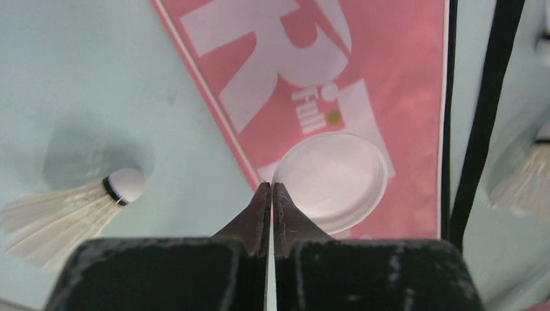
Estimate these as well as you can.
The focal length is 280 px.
point column 361, row 33 camera depth ... 19 cm
depth of point column 63, row 249 ... 19 cm
point column 150, row 75 z-depth ... 21 cm
point column 120, row 18 distance to camera ... 19 cm
point column 216, row 18 distance to camera ... 18 cm
point column 395, row 197 camera distance ... 23 cm
